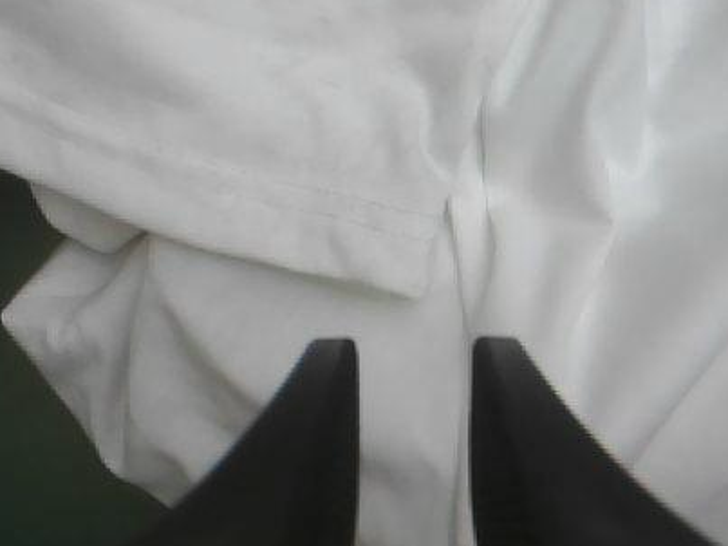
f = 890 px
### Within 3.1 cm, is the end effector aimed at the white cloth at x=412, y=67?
Yes

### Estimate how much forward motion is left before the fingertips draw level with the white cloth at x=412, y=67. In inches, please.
~5.0 in

